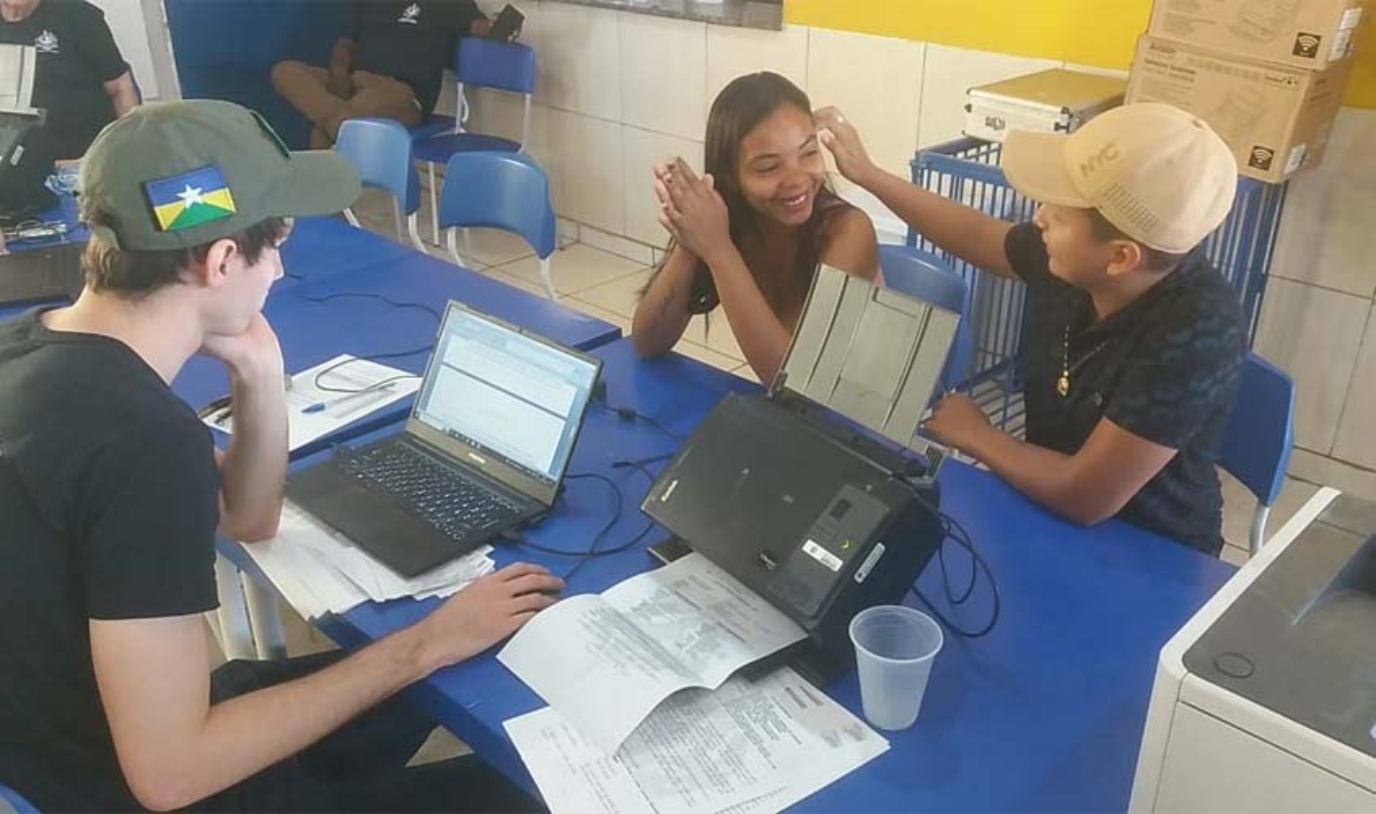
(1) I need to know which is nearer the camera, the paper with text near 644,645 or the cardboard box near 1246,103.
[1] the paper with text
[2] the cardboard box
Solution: [1] the paper with text
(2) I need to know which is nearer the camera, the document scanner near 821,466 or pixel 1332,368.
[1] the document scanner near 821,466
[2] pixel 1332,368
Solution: [1] the document scanner near 821,466
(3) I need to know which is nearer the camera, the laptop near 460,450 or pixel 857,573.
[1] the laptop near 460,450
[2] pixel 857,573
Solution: [2] pixel 857,573
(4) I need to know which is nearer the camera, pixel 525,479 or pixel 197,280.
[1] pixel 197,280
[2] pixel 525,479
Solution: [1] pixel 197,280
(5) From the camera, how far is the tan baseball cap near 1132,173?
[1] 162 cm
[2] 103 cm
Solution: [1] 162 cm
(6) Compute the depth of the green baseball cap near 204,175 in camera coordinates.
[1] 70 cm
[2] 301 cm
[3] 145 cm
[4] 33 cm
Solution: [3] 145 cm
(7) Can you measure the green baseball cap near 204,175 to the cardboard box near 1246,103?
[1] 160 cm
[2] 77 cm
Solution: [1] 160 cm
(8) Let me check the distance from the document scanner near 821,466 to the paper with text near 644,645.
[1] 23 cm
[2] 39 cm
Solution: [1] 23 cm
